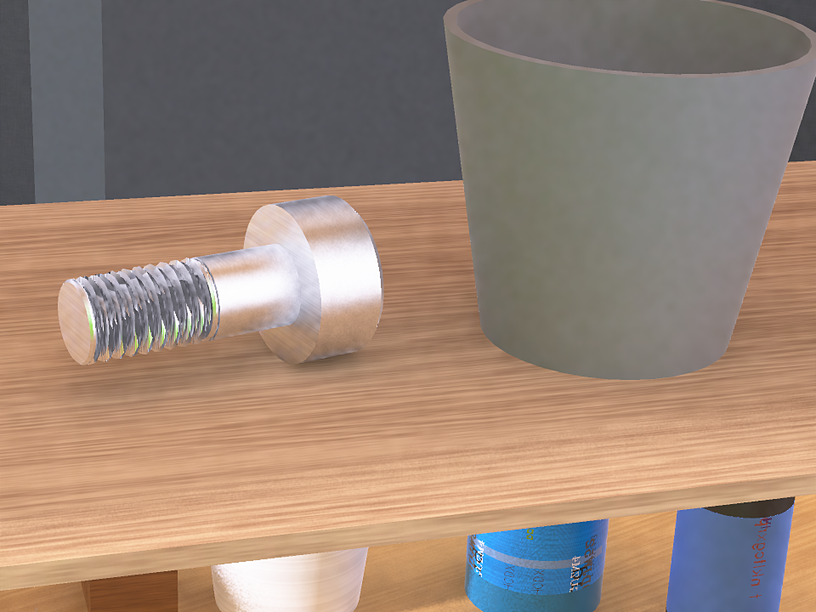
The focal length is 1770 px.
**Between point x=107, y=571 and point x=296, y=201, which is at greater depth?**
point x=296, y=201

**Not the pixel distance, the real one: how far is the bolt @ x=263, y=286 from the cup @ x=620, y=172, in millimeters? Just the number.**
85

**Point x=184, y=209 from point x=119, y=307, distance, in millimeters? Just the number.**
138

**How far would I have to move to get from point x=144, y=461 to point x=296, y=201 in a straight line, in millimeters? Just the number.**
77

**How far off is point x=184, y=209 from whoever took this picture, in millimeters? Just the number.**
518

